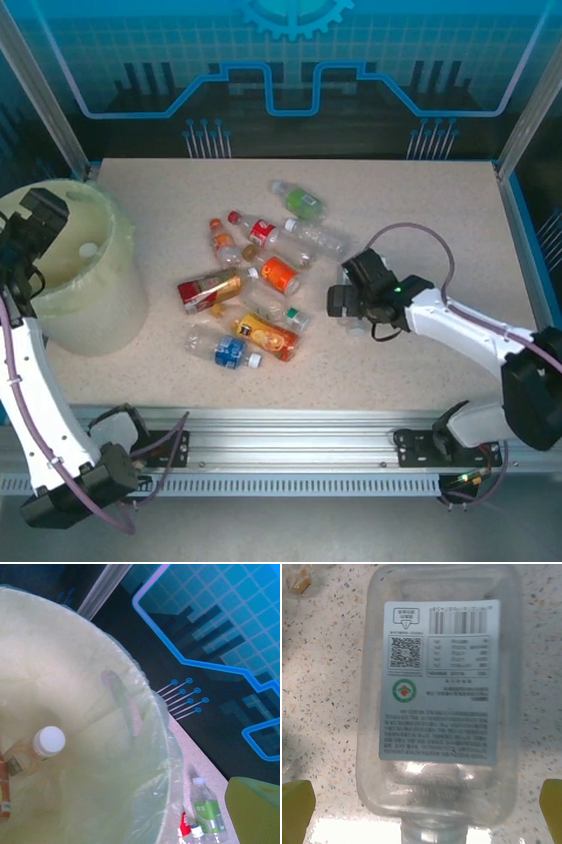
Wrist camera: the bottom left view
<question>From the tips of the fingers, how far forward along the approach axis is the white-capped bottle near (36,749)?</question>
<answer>Approximately 0.182 meters.</answer>
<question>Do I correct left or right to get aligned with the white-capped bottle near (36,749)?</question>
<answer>Left.</answer>
